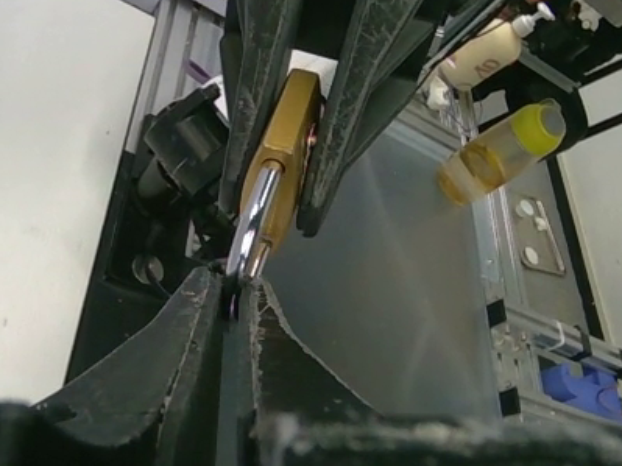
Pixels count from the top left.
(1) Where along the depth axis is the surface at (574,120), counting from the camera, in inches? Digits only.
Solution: 66.4
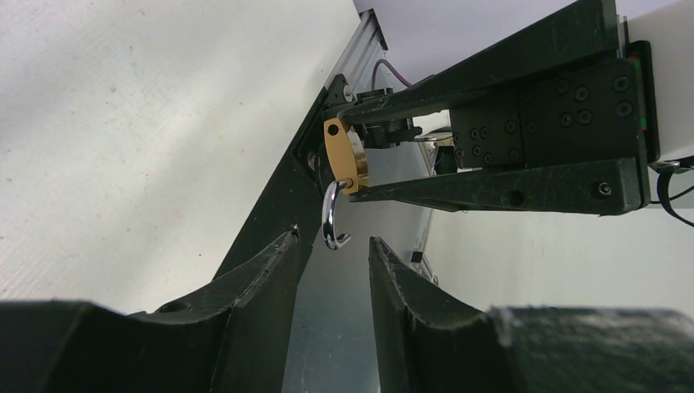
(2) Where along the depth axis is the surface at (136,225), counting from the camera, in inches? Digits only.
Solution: 12.5
